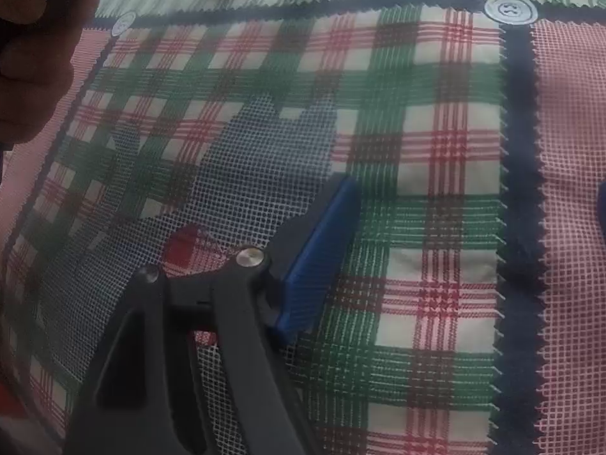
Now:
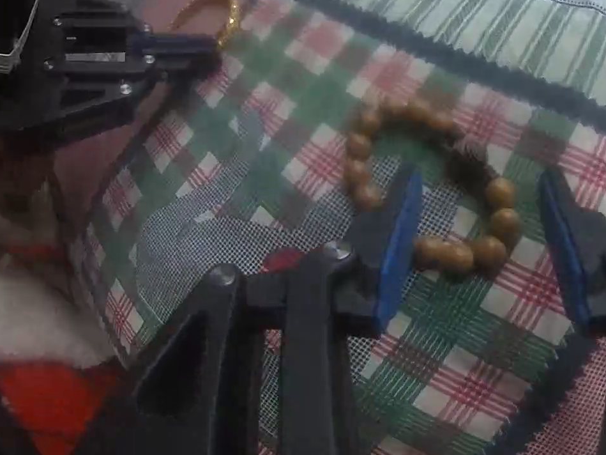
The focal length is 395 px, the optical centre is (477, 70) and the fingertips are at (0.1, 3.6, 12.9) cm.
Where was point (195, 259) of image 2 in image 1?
[95, 284]
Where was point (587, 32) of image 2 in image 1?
out of view
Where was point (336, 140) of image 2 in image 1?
[207, 107]
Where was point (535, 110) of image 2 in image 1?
[381, 12]
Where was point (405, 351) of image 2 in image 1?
[340, 281]
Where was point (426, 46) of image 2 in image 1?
[273, 11]
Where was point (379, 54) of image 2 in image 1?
[232, 32]
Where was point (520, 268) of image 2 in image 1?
[418, 135]
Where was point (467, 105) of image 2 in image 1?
[320, 33]
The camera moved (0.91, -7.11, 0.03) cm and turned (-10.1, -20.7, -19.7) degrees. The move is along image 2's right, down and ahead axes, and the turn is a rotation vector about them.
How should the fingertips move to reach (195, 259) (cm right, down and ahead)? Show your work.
Same point in image 1: (95, 284)
Lens distortion: too large to triangulate
Depth by eye ~ 13.2 cm
Right of the camera ~ -13.1 cm
Down from the camera ~ 8.7 cm
From the fingertips = (right, down, depth) - fingertips = (-13.1, 8.7, 13.2) - (0.1, 3.6, 12.9) = (-13.2, 5.1, 0.3) cm
Would the fingertips close on that exact spot? no
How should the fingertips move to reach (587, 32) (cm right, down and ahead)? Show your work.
Same point in image 1: out of view, so can't triangulate
Depth by eye ~ 17.6 cm
Right of the camera = (x - centre x) * depth / focal length = (587 - 477) * 17.6 / 395 = 4.9 cm
Down from the camera = (y - centre y) * depth / focal length = (32 - 70) * 17.6 / 395 = -1.7 cm
From the fingertips = (right, down, depth) - fingertips = (4.9, -1.7, 17.6) - (0.1, 3.6, 12.9) = (4.8, -5.3, 4.7) cm
Would the fingertips close on that exact spot? no
